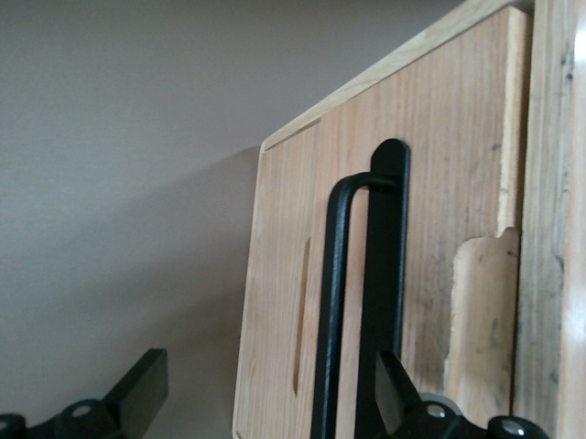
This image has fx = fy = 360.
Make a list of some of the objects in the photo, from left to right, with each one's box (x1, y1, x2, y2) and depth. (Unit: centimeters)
1. wooden cabinet door: [233, 7, 528, 439]; 15.4 cm
2. black door handle: [310, 139, 409, 439]; 18.0 cm

